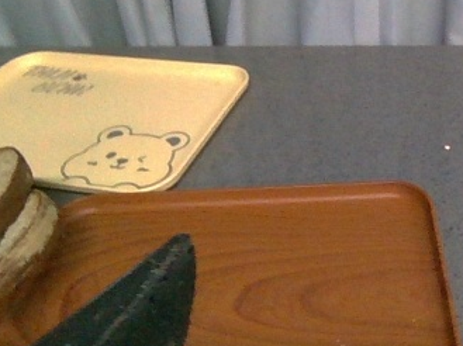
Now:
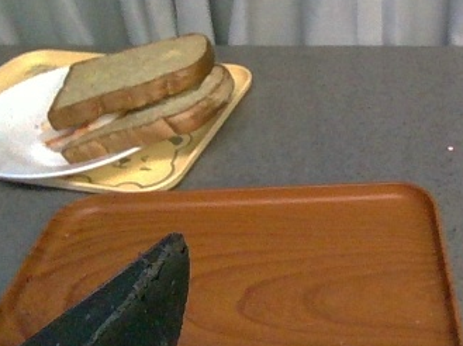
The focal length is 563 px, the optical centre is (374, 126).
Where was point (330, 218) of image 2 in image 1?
[326, 218]
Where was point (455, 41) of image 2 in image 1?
[452, 40]
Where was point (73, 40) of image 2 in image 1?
[71, 41]
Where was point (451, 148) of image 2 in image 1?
[447, 147]
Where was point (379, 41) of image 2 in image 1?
[376, 41]
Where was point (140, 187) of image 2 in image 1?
[137, 188]
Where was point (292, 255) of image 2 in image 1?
[288, 254]
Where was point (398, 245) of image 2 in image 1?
[395, 244]
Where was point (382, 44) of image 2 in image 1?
[379, 44]
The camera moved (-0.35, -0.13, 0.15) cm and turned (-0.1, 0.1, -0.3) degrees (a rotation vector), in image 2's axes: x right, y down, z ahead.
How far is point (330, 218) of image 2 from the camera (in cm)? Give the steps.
In image 1: (326, 218)
Lens distortion: small
Without the rotation = (326, 218) rotated by (0.1, -0.1, 0.3) degrees = (325, 217)
Parallax in x = 325 − 330 = -5 px, too small to triangulate
Estimated depth ≈ 44.9 cm
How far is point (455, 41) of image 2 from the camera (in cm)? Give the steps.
In image 1: (452, 40)
Lens distortion: small
Without the rotation = (452, 40) rotated by (0.1, -0.1, 0.3) degrees = (451, 39)
Parallax in x = 451 − 455 = -4 px, too small to triangulate
Estimated depth ≈ 70.2 cm
